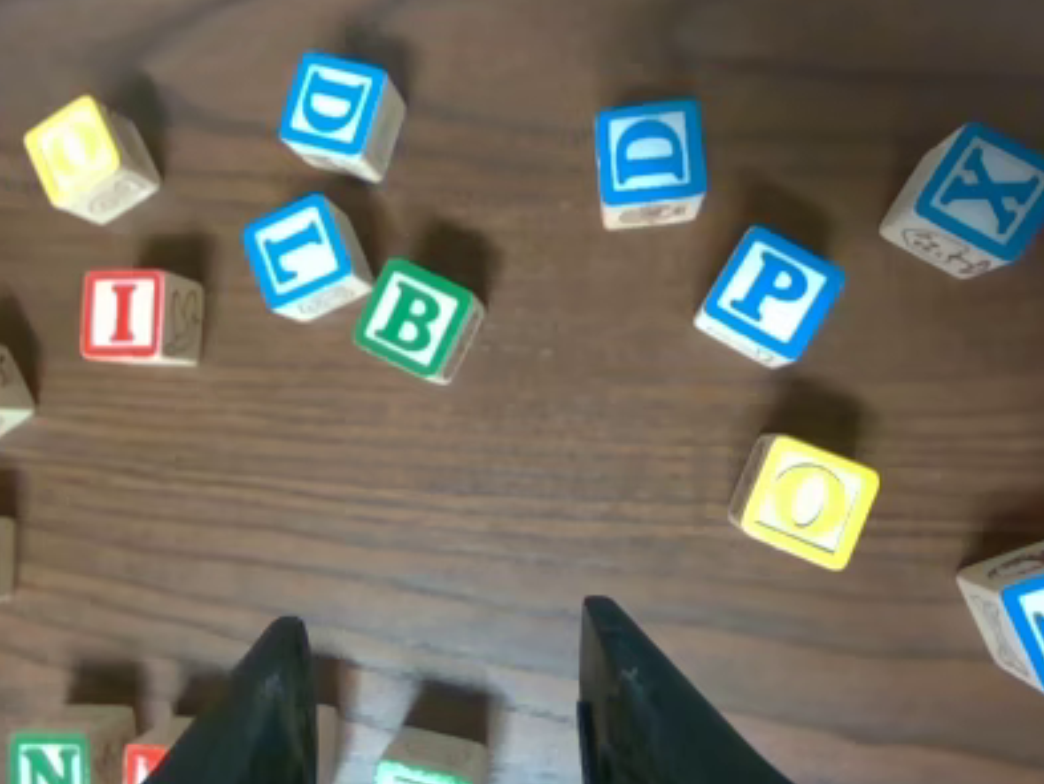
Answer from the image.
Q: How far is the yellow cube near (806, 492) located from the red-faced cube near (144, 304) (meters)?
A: roughly 0.213 m
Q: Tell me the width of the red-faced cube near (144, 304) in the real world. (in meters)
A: roughly 0.040 m
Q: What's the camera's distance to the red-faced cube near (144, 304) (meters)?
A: roughly 0.288 m
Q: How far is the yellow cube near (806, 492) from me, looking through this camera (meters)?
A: roughly 0.240 m
